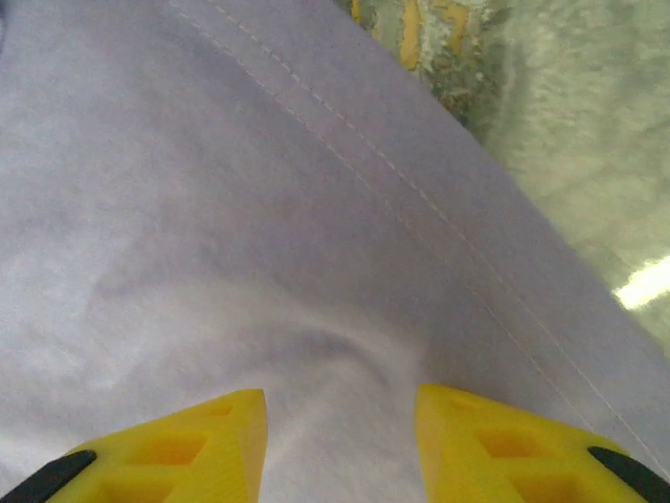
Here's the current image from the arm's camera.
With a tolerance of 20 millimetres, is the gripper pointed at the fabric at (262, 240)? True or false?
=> False
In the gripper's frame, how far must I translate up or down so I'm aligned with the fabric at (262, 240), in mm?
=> Up: 32 millimetres
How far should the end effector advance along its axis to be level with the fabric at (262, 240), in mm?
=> Roughly 22 millimetres
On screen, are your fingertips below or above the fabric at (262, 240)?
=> Below
